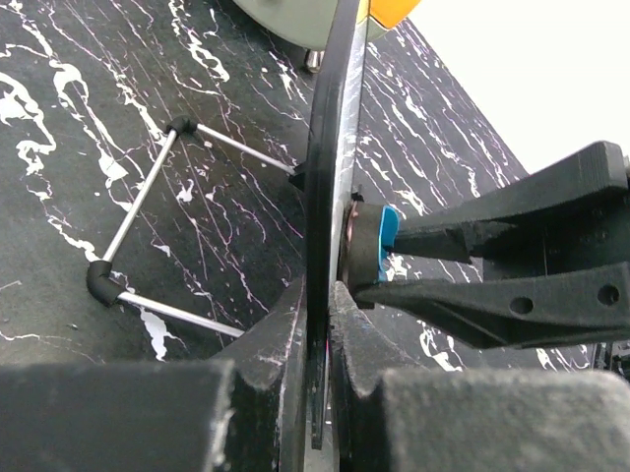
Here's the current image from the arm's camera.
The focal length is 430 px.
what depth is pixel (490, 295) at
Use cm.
roughly 18.4 cm
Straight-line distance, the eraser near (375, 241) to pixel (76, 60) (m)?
roughly 0.249 m
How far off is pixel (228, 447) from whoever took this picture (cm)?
roughly 4.0 cm
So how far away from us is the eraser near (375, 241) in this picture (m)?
roughly 0.192 m
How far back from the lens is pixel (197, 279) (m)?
roughly 0.268 m
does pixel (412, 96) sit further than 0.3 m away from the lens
yes
